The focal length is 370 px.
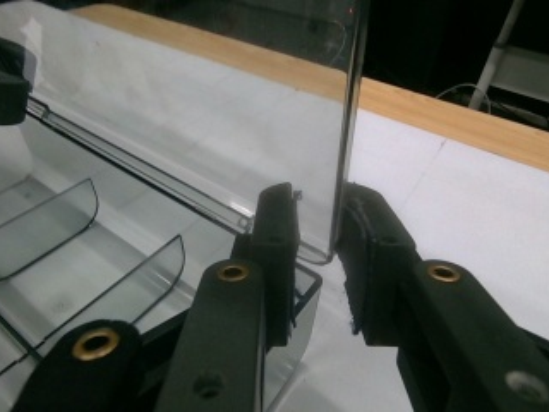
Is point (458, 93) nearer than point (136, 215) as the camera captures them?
No

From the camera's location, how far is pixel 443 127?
29.8cm

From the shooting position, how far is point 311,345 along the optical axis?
13.9cm

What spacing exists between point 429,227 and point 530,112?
1831 millimetres

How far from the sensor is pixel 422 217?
19.3 cm

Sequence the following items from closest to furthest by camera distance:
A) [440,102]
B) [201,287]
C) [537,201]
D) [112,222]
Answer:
[201,287] < [112,222] < [537,201] < [440,102]

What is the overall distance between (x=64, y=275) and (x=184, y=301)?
0.181ft

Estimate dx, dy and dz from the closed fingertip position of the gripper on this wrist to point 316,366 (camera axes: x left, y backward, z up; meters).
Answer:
(-0.002, -0.022, -0.052)

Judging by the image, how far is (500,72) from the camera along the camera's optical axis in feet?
4.289

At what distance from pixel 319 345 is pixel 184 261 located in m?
0.063

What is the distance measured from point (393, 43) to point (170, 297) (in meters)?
1.708

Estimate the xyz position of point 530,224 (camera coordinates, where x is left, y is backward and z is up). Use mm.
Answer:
(-134, -189, -9)

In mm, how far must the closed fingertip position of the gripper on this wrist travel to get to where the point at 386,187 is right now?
111

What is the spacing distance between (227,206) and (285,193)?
0.084 feet

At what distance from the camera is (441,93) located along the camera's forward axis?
1.485m

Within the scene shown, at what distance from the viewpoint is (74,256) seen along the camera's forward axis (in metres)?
0.169

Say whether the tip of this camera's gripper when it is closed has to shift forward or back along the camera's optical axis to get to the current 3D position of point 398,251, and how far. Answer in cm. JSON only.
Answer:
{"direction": "back", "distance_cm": 3.8}

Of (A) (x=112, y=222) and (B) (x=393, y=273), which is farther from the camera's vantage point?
(A) (x=112, y=222)

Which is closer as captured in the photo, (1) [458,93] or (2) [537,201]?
(2) [537,201]

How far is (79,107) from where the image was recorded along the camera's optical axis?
170 mm

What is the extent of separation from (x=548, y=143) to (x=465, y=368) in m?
0.308

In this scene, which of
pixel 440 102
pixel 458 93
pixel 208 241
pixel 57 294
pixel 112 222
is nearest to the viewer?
pixel 208 241

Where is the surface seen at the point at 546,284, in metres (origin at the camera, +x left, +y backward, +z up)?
(-0.122, -0.161, -0.035)

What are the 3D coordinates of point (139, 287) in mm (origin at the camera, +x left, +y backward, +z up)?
(52, -146, -32)

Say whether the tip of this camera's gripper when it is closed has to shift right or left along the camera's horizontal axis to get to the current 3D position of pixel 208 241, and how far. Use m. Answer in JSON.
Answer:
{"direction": "left", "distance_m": 0.035}

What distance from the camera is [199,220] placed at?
0.121 m

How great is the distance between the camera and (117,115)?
0.153 meters
